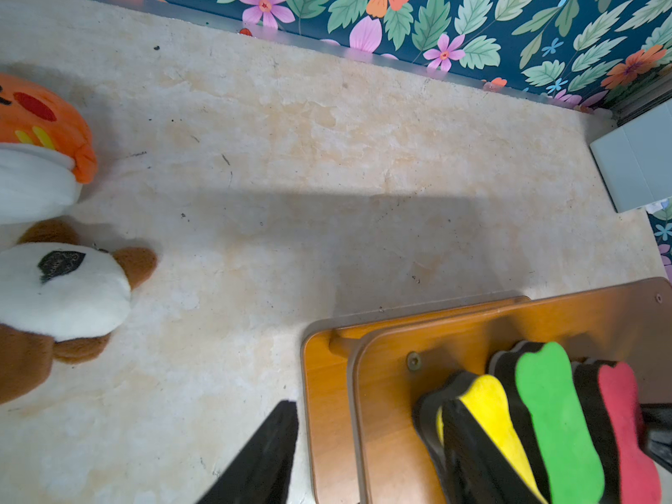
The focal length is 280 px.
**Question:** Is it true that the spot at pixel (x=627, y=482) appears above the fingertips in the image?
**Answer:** No.

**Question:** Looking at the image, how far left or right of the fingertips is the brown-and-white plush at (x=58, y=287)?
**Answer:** Around 19.3 cm left.

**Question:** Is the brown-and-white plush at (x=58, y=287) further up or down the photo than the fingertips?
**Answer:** In the photo, the brown-and-white plush at (x=58, y=287) appears further up.

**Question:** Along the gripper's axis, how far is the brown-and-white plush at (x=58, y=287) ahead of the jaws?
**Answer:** 8.2 cm ahead.

